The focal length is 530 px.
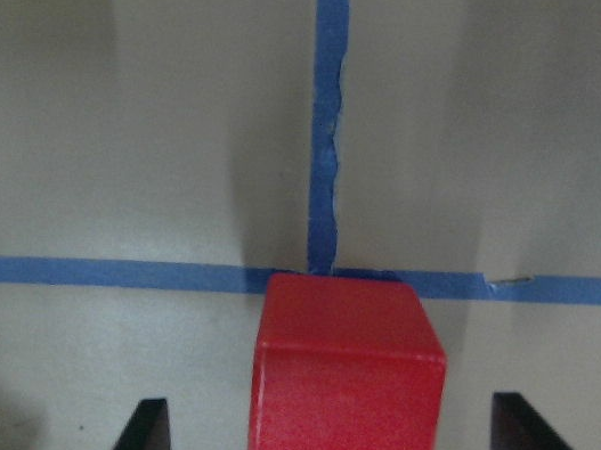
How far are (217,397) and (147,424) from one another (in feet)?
0.21

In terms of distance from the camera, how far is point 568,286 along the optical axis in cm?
17.7

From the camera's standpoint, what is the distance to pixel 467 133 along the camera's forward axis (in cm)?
16.5

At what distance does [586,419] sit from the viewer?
7.48 inches

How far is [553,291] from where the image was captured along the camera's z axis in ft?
0.58

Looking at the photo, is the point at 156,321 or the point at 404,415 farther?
the point at 156,321

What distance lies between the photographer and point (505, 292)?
0.18 m

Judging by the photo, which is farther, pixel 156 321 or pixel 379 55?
pixel 156 321

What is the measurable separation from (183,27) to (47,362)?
0.13 meters

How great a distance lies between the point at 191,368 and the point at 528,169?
134 mm

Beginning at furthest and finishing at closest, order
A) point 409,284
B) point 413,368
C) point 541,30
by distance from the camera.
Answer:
point 409,284 → point 541,30 → point 413,368

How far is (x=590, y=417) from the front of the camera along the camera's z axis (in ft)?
0.62

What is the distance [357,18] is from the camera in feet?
0.52

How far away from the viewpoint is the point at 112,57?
16.3 cm

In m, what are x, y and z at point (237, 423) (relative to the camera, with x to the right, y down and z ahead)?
(-0.023, 0.073, 0.196)

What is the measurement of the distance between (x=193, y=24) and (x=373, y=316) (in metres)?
0.10

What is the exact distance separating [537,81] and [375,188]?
0.192 feet

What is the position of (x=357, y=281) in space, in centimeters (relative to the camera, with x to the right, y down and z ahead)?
(1.9, 1.9, 17.5)

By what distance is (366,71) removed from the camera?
161 millimetres

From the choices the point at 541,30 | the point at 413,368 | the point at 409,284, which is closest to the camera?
the point at 413,368

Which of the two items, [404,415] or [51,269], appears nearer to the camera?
[404,415]

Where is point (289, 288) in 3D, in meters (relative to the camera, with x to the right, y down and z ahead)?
(-0.004, 0.020, 0.166)
